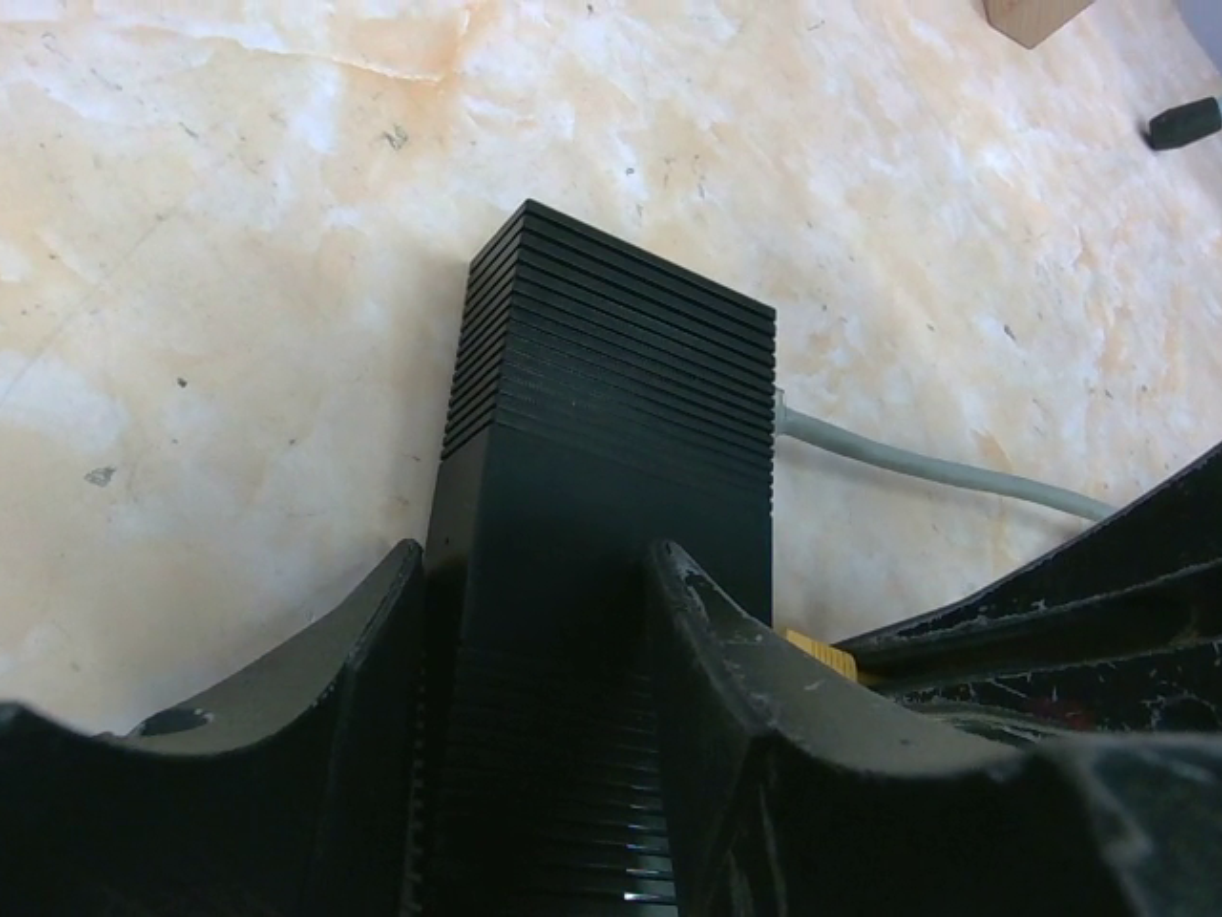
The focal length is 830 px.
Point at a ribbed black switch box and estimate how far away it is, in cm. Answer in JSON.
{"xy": [604, 457], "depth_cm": 15.3}
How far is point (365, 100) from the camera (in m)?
0.189
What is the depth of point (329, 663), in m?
0.090
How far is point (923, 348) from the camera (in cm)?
26.1
